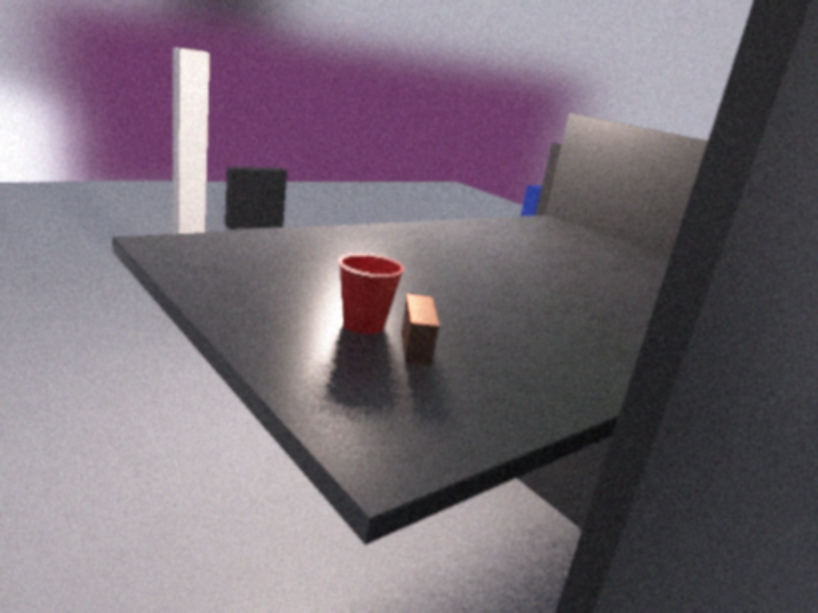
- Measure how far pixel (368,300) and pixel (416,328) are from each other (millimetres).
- 91 mm
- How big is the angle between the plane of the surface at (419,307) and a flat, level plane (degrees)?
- 0 deg
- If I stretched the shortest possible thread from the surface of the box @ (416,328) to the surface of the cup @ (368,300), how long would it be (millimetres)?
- 15 mm
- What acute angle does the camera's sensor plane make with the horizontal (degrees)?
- 68 deg
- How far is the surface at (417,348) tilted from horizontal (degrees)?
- 90 deg
